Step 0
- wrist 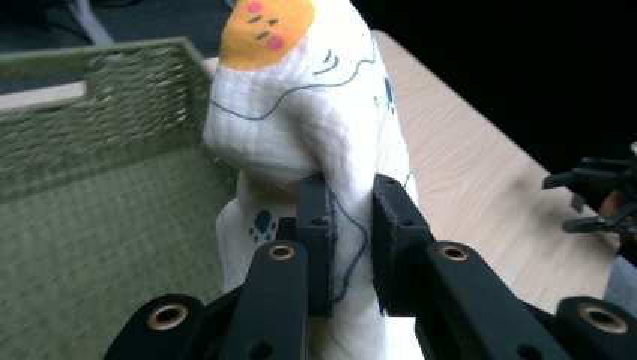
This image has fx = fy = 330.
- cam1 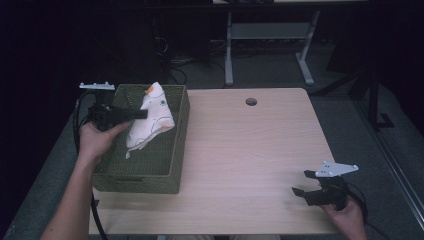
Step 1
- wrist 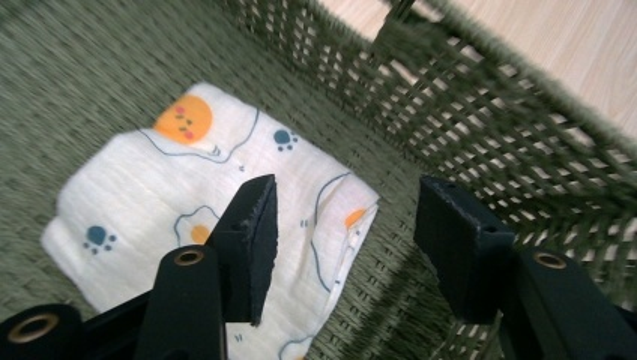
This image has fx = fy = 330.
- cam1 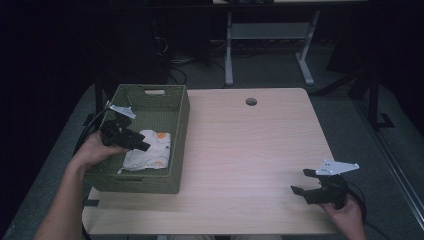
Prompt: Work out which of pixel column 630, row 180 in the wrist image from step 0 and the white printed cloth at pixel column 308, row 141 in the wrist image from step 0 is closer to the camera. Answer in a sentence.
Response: Comparing pixel column 630, row 180 in the wrist image from step 0 with the white printed cloth at pixel column 308, row 141 in the wrist image from step 0, the nearer to the camera is the white printed cloth at pixel column 308, row 141 in the wrist image from step 0.

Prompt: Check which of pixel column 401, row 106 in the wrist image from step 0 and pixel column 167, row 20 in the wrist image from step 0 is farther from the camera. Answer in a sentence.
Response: Looking at pixel column 401, row 106 in the wrist image from step 0 and pixel column 167, row 20 in the wrist image from step 0, the one further back is pixel column 167, row 20 in the wrist image from step 0.

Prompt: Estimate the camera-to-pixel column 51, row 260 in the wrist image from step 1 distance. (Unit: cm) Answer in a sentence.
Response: The camera is separated from pixel column 51, row 260 in the wrist image from step 1 by 18.4 cm.

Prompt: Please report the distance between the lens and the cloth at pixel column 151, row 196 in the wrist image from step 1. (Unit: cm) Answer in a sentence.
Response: From the lens, the cloth at pixel column 151, row 196 in the wrist image from step 1 is about 17.4 cm away.

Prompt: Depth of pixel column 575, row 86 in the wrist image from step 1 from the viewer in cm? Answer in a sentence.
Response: The distance between the lens and pixel column 575, row 86 in the wrist image from step 1 is 29.3 cm.

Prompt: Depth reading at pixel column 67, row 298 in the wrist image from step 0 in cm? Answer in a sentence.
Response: In camera coordinates, pixel column 67, row 298 in the wrist image from step 0 has a depth of 25.1 cm.

